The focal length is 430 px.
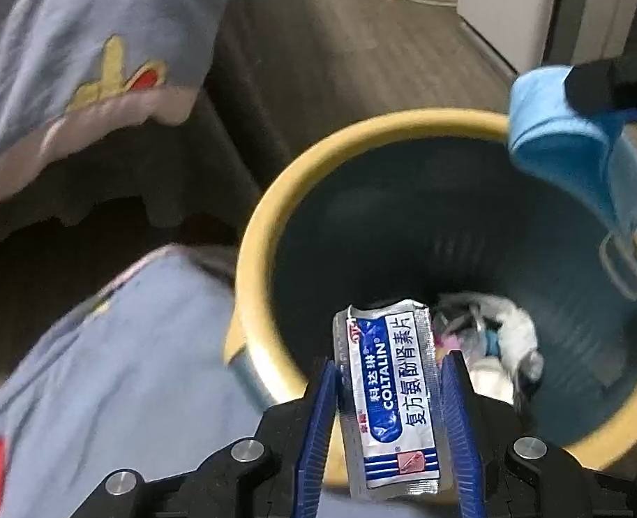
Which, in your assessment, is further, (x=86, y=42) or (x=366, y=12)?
(x=366, y=12)

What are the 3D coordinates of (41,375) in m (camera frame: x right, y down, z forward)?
(-0.186, 0.073, 0.233)

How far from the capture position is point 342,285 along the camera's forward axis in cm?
35.8

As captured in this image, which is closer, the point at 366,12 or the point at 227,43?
the point at 227,43

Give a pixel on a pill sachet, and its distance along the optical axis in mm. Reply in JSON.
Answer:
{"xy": [391, 403], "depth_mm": 115}

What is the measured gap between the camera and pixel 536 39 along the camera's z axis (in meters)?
0.631

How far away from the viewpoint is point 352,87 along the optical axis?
80.8 cm

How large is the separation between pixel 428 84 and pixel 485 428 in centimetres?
83.3

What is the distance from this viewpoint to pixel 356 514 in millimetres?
171

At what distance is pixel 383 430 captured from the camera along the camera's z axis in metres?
0.112

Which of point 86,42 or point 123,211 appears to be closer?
point 86,42

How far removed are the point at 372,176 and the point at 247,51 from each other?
15.47 inches

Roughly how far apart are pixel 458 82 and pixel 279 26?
1.809 ft

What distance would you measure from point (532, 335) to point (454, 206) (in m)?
0.148

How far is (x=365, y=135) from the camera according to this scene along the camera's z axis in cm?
28.9

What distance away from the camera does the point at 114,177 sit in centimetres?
42.9

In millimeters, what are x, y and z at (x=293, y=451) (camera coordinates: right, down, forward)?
(-6, 38, 80)

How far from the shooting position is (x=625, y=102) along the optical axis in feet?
0.332
